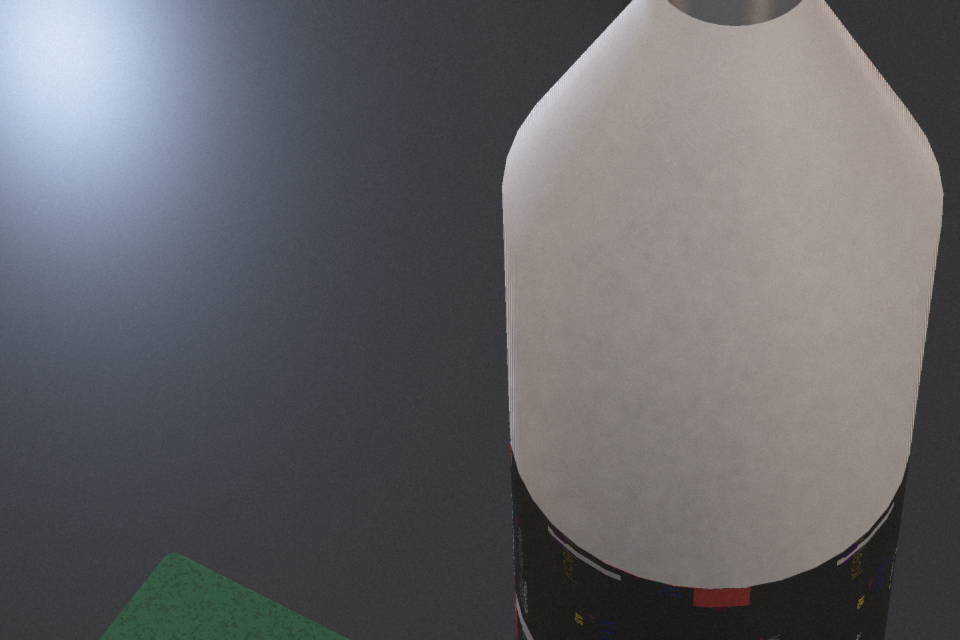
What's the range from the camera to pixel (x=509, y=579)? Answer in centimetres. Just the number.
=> 84.3
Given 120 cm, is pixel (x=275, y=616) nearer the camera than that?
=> Yes.
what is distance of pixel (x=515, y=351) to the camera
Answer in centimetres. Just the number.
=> 64.1
